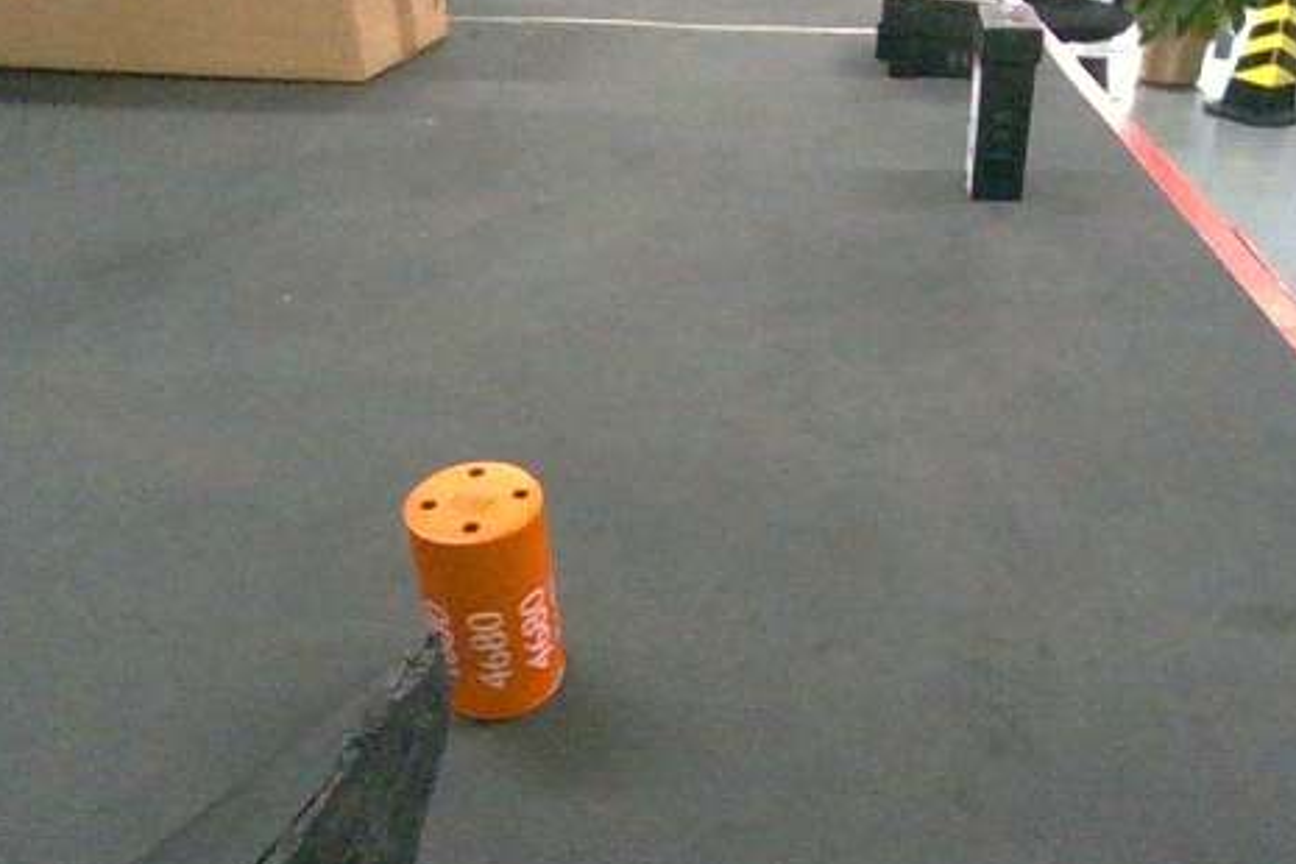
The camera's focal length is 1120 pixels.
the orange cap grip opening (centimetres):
4.2
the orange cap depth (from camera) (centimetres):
35.8
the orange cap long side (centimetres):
9.0
